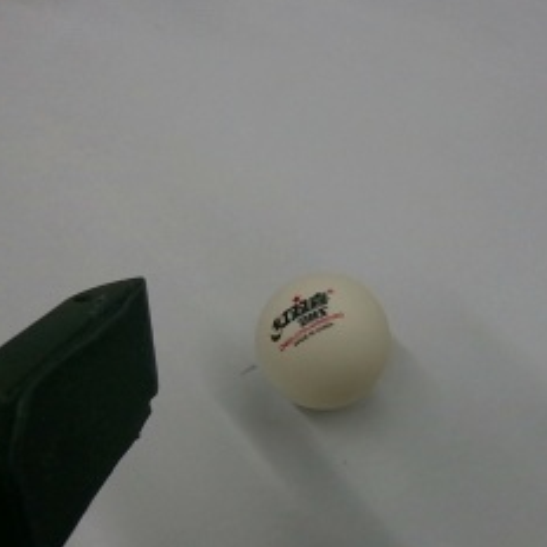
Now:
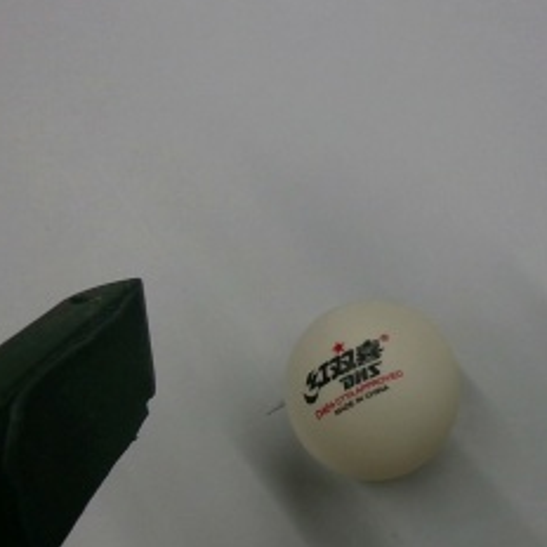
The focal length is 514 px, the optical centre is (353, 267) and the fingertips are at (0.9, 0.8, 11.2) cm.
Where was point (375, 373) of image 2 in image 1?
[324, 314]
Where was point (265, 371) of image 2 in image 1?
[239, 342]
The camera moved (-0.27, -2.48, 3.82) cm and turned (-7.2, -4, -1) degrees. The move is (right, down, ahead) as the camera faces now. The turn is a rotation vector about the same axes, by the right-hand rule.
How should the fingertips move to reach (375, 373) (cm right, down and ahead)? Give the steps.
Match in image 1: (324, 314)
Lens distortion: small
Corrected for the turn = (324, 314) rotated by (7.2, 4, 1) degrees = (360, 249)
Shift in y = 249 - 373 = -124 px
Pixels from centre = 249 - 267 = -18 px
Depth = (focal length * move down - pixels from centre * move ahead) / shift = (514 * (-2.48) - (-18) * 3.82) / (-124) = (-1274.72 - (-68.76)) / (-124) = -1205.96 / (-124) = 9.7 cm
Right of the camera = (x - centre x) * depth / focal length = (375 - 353) * 9.7 / 514 = 0.4 cm
Down from the camera = (y - centre y) * depth / focal length = (373 - 267) * 9.7 / 514 = 2.0 cm
Offset = (right, down, depth) - fingertips = (0.4, 2.0, 9.7) - (0.9, 0.8, 11.2) = (-0.5, 1.2, -1.5) cm
Between the fingers? yes
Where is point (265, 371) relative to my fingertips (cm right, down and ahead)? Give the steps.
Match in image 1: (239, 342)
Lens distortion: small
Corrected for the turn = (239, 342) rotated by (7.2, 4, 1) degrees = (276, 275)
Shift in y = 275 - 371 = -96 px
Pixels from centre = 275 - 267 = 8 px
Depth = (focal length * move down - pixels from centre * move ahead) / shift = (514 * (-2.48) - 8 * 3.82) / (-96) = (-1274.72 - 30.56) / (-96) = -1305.28 / (-96) = 13.6 cm
Right of the camera = (x - centre x) * depth / focal length = (265 - 353) * 13.6 / 514 = -2.3 cm
Down from the camera = (y - centre y) * depth / focal length = (371 - 267) * 13.6 / 514 = 2.8 cm
Offset = (right, down, depth) - fingertips = (-2.3, 2.8, 13.6) - (0.9, 0.8, 11.2) = (-3.2, 2.0, 2.4) cm
Between the fingers? no
